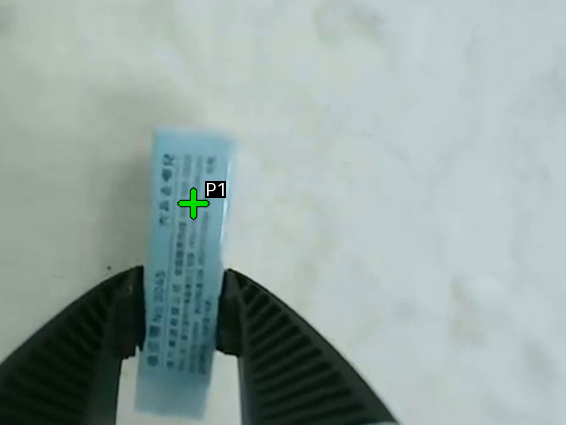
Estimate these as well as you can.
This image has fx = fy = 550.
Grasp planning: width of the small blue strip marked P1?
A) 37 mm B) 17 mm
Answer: B
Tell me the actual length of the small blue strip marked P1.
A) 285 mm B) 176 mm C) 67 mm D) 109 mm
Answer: C
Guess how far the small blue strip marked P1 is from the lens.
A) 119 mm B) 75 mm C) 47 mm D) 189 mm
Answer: A
